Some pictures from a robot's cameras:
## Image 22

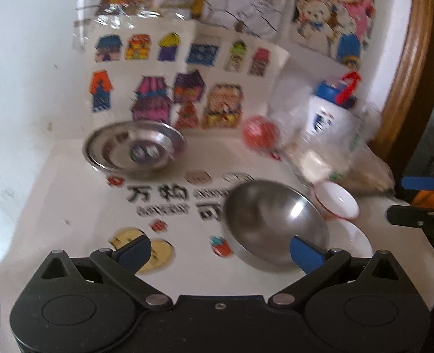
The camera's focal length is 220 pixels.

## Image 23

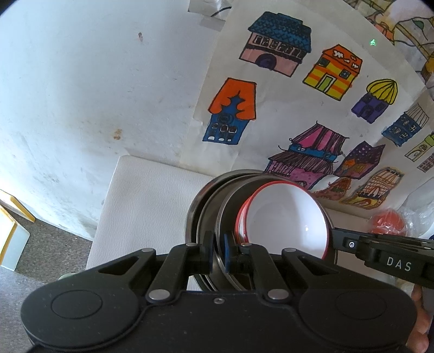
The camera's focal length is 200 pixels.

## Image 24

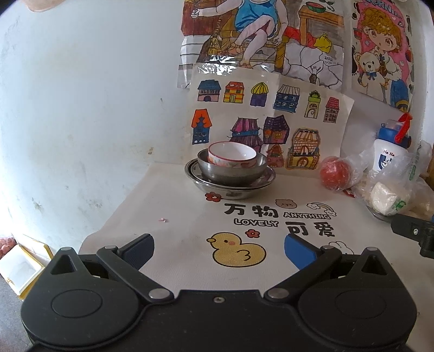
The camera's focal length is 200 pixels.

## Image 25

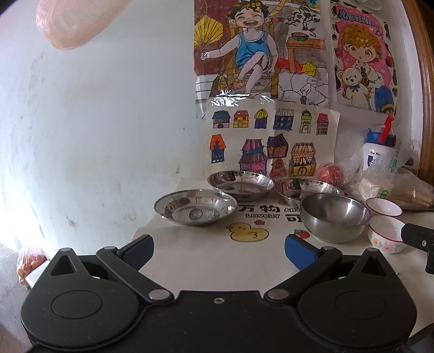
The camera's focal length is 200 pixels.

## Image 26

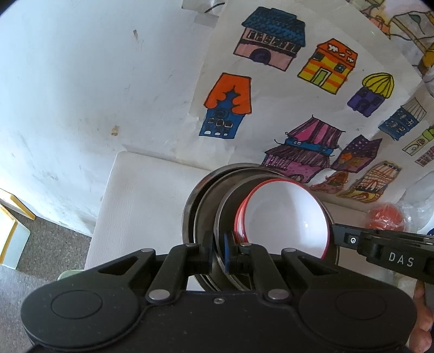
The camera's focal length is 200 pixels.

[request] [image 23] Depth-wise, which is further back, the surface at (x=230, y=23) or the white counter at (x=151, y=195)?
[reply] the white counter at (x=151, y=195)
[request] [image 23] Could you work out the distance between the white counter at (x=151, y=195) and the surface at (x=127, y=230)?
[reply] 4.8 centimetres
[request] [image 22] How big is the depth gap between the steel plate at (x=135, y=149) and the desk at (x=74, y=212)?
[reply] 11.5 centimetres
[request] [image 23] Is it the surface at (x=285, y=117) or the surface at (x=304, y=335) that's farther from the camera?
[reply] the surface at (x=285, y=117)
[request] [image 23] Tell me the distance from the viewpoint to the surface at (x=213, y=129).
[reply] 19.8 centimetres
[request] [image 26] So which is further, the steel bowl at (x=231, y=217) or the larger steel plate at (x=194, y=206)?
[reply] the larger steel plate
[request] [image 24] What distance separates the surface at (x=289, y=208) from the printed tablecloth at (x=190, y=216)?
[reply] 16.8 centimetres
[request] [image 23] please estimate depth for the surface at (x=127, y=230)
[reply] 19.0 centimetres
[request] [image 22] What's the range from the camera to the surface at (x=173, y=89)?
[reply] 36.7 centimetres
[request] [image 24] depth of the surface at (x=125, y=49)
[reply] 35.1 centimetres
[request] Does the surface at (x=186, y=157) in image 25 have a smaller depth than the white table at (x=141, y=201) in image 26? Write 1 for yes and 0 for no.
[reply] 0
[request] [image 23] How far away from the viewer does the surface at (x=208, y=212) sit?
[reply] 18.3 centimetres
